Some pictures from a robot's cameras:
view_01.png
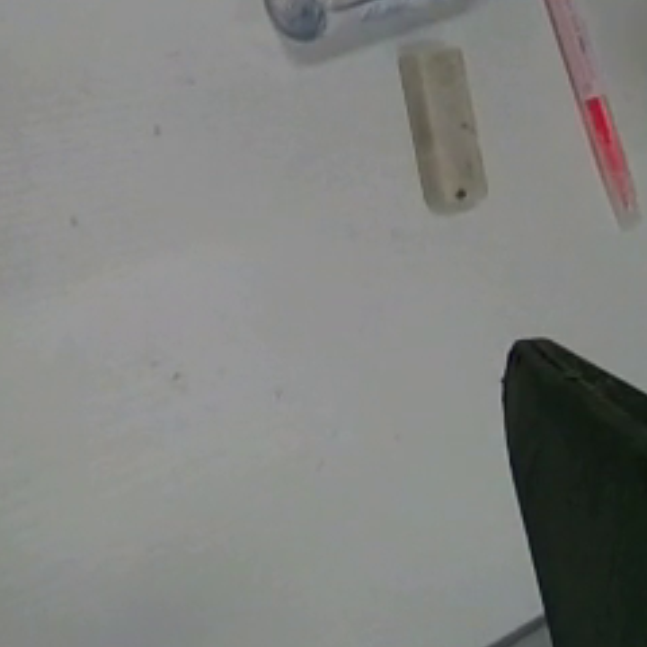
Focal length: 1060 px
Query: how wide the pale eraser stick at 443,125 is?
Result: Probably around 1.0 inches.
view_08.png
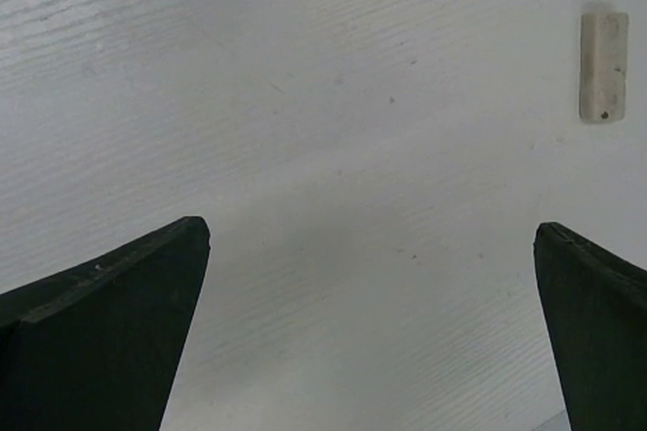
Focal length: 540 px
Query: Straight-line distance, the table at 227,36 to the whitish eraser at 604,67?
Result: 7.0 inches
